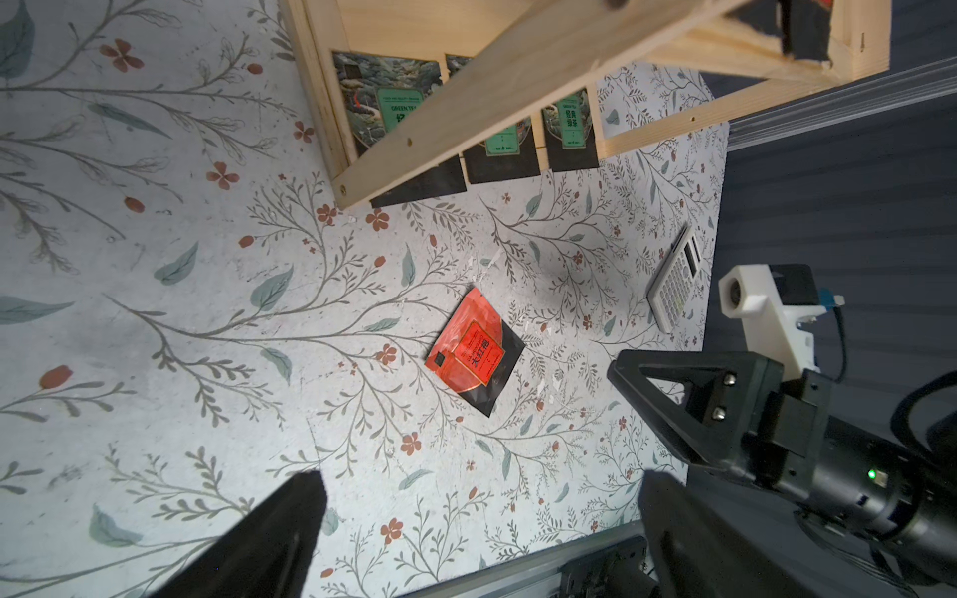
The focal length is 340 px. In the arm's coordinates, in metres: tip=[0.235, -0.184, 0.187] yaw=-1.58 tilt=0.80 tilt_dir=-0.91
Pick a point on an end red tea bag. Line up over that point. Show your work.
End red tea bag: at (473, 358)
Where the gripper would land: (320, 375)
Gap right in the image ≈ 0.126 m
Gap up in the image ≈ -0.002 m
Image right, in the arm's axes = (cos(yaw), sin(yaw)) = (cos(-1.58), sin(-1.58)) = (-0.009, -1.000)
Image up, in the arm's axes = (-sin(yaw), cos(yaw)) = (1.000, -0.009)
Move = gap right * image right + gap up * image up = 0.126 * (-0.009, -1.000) + (-0.002) * (1.000, -0.009) = (-0.003, -0.126) m
Target = tip + move = (0.235, -0.184) + (-0.003, -0.126) = (0.232, -0.310) m
Distance to move = sqrt((-0.003)^2 + (-0.126)^2) = 0.126 m
Lined up before moving (within 0.02 m)? 0.126 >= 0.02, so no
